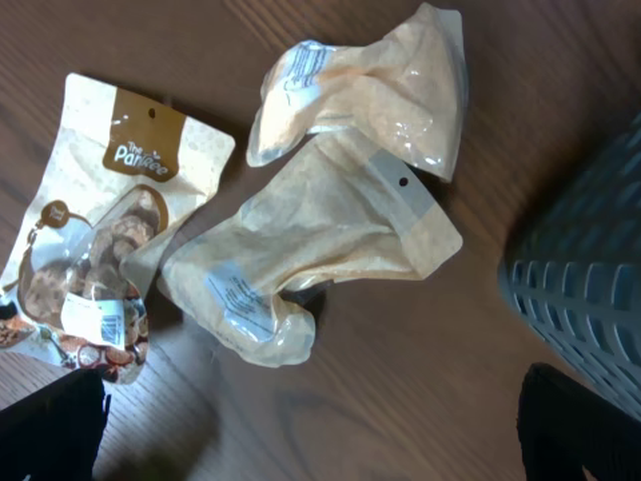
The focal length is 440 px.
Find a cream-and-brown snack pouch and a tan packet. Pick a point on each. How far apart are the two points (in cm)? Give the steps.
Cream-and-brown snack pouch: pixel (139, 158), depth ≈ 35.9 cm
Tan packet: pixel (343, 221), depth ≈ 33.9 cm
Gap across the image ≈ 17.5 cm
Depth gap = 35.9 − 33.9 = 2.0 cm
Total distance = √(gap across the image² + depth gap²) = √(17.5² + 2.0²) = 17.6 cm
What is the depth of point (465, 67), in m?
0.382
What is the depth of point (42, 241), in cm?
35.8
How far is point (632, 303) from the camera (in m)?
0.216
